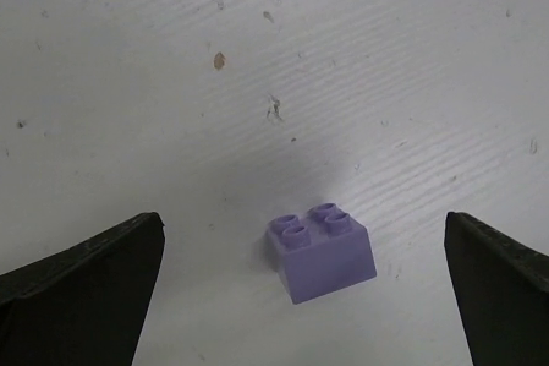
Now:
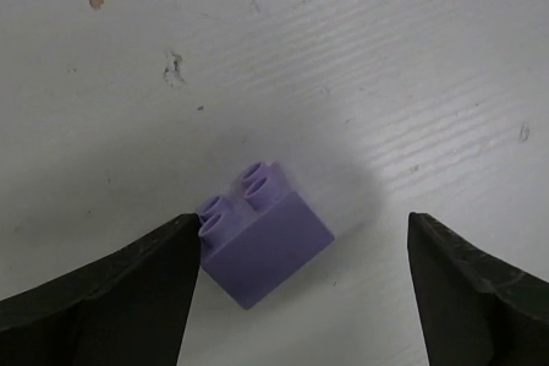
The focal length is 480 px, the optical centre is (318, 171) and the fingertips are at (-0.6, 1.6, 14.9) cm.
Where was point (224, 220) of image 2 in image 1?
[302, 232]
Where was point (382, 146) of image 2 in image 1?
[428, 162]
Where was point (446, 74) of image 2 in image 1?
[472, 104]
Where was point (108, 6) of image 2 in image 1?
[227, 67]
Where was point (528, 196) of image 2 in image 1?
[541, 197]
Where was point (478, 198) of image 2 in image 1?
[502, 201]
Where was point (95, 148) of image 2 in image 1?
[216, 174]
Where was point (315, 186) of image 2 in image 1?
[379, 197]
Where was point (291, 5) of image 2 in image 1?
[358, 59]
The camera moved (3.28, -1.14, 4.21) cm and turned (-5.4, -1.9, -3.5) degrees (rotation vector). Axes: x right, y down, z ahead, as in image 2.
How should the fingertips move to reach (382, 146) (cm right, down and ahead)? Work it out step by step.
In image 1: (428, 162)
Lens distortion: small
With the camera's turn undone = (428, 162) rotated by (5.4, 1.9, 3.5) degrees = (447, 124)
Shift in x = 447 - 382 = 65 px
Pixels from centre = 447 - 318 = 129 px
Depth = (focal length * move right - pixels from centre * move ahead) / shift = (480 * 3.28 - 129 * 4.21) / 65 = (1574.4 - 543.09) / 65 = 1031.31 / 65 = 15.9 cm
Right of the camera = (x - centre x) * depth / focal length = (382 - 318) * 15.9 / 480 = 2.1 cm
Down from the camera = (y - centre y) * depth / focal length = (146 - 171) * 15.9 / 480 = -0.8 cm
Offset = (right, down, depth) - fingertips = (2.1, -0.8, 15.9) - (-0.6, 1.6, 14.9) = (2.7, -2.4, 1.0) cm
Between the fingers? no
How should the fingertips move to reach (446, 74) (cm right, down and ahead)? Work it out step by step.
In image 1: (472, 104)
Lens distortion: small
With the camera's turn undone = (472, 104) rotated by (5.4, 1.9, 3.5) degrees = (498, 66)
Shift in x = 498 - 446 = 52 px
Pixels from centre = 498 - 318 = 180 px
Depth = (focal length * move right - pixels from centre * move ahead) / shift = (480 * 3.28 - 180 * 4.21) / 52 = (1574.4 - 757.8) / 52 = 816.6 / 52 = 15.7 cm
Right of the camera = (x - centre x) * depth / focal length = (446 - 318) * 15.7 / 480 = 4.2 cm
Down from the camera = (y - centre y) * depth / focal length = (74 - 171) * 15.7 / 480 = -3.2 cm
Offset = (right, down, depth) - fingertips = (4.2, -3.2, 15.7) - (-0.6, 1.6, 14.9) = (4.8, -4.8, 0.8) cm
Between the fingers? no
